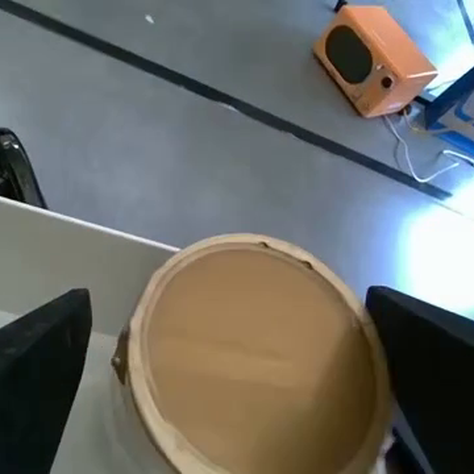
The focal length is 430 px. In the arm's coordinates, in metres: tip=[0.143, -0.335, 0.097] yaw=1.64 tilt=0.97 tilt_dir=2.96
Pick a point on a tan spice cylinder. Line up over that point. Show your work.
Tan spice cylinder: at (246, 345)
Spot straight below the gripper: (226, 309)
Gap right in the image ≈ 0.004 m
Gap up in the image ≈ -0.010 m
Image right, in the arm's axes = (cos(yaw), sin(yaw)) = (cos(1.64), sin(1.64)) = (-0.069, 0.998)
Image up, in the arm's axes = (-sin(yaw), cos(yaw)) = (-0.998, -0.069)
Move = gap right × image right + gap up × image up = 0.004 × (-0.069, 0.998) + (-0.010) × (-0.998, -0.069) = (0.010, 0.005) m
New position = tip + move = (0.143, -0.335) + (0.010, 0.005) = (0.153, -0.330) m
Distance to move = √(0.010² + 0.005²) = 0.011 m
Lined up before the move (within 0.02 m)? 0.011 < 0.02, so yes
